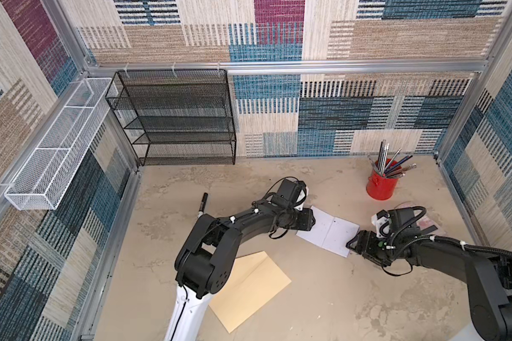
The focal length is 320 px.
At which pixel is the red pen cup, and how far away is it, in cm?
(380, 186), 106.6 cm
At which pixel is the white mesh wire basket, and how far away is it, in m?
(43, 180), 0.716 m
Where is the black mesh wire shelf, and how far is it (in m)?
(167, 114), 1.109 m
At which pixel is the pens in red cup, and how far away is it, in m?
(389, 166), 1.069 m
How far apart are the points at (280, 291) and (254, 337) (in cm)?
13.8
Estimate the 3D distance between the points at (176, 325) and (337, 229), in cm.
58.3
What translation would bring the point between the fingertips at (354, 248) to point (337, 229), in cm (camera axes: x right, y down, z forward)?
-3.8, -5.0, 7.3
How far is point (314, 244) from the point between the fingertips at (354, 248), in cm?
12.2
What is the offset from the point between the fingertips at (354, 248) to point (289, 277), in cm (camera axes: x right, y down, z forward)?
-19.6, 7.5, -3.9
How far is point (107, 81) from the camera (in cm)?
90.6
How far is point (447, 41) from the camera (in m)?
0.920
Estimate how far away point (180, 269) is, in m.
0.601
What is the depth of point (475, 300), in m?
0.501
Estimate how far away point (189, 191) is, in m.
1.139
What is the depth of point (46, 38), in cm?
80.2
